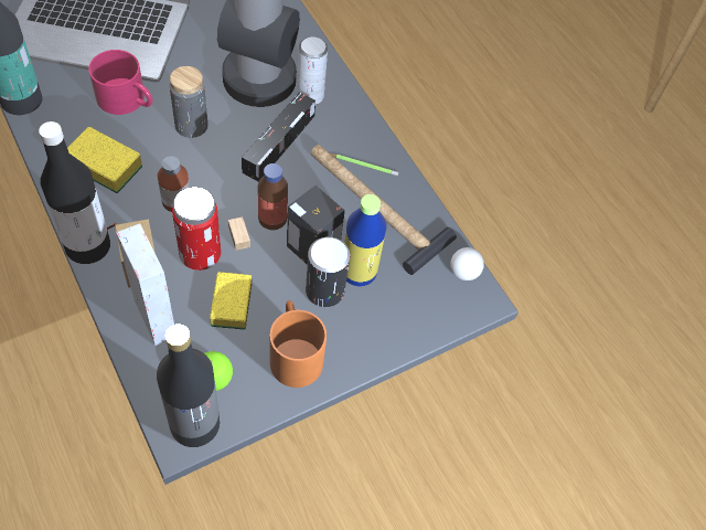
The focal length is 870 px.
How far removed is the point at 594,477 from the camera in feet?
6.677

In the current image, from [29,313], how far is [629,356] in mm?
1498

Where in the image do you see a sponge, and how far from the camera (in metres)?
(106, 159), 1.534 metres

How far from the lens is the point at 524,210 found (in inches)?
95.32

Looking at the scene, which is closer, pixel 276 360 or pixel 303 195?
pixel 276 360

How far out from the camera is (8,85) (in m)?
1.548

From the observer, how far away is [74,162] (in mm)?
1292

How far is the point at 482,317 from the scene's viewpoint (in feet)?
4.837

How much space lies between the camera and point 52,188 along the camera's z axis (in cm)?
129.7

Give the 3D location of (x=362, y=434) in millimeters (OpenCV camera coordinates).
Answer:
(22, 397, 2043)

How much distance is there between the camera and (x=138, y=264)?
48.68 inches

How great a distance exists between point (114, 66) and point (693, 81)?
6.170 feet

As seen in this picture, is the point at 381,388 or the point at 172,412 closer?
the point at 172,412

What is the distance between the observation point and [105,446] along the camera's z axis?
197.7cm

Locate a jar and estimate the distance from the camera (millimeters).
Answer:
[196, 228], 1363 millimeters

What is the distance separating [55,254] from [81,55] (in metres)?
0.696

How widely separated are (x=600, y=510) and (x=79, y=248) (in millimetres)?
1302

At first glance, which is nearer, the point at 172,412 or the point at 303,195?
the point at 172,412

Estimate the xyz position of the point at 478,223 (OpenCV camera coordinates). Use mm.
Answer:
(342, -113, 2385)

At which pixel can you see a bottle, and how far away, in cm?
(188, 390), 115.0 cm
